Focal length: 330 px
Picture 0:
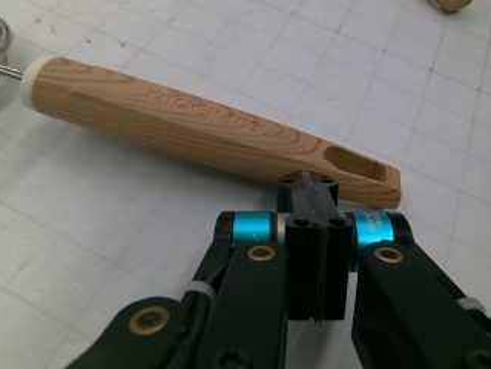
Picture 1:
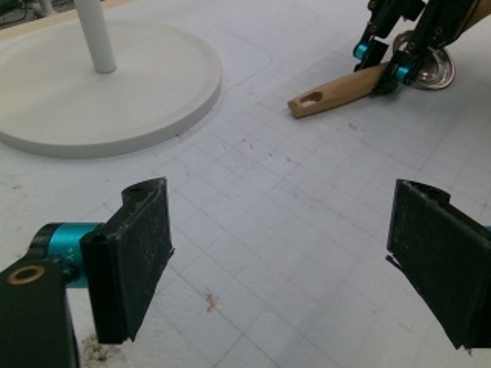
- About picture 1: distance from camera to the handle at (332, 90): 28.6 centimetres
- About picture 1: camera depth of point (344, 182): 23.8 centimetres
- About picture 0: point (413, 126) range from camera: 13.4 centimetres
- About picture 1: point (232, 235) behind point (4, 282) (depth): 14.2 centimetres
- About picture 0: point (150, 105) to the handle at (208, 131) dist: 1.9 centimetres
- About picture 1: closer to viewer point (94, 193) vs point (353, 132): point (94, 193)
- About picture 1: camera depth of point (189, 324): 16.8 centimetres
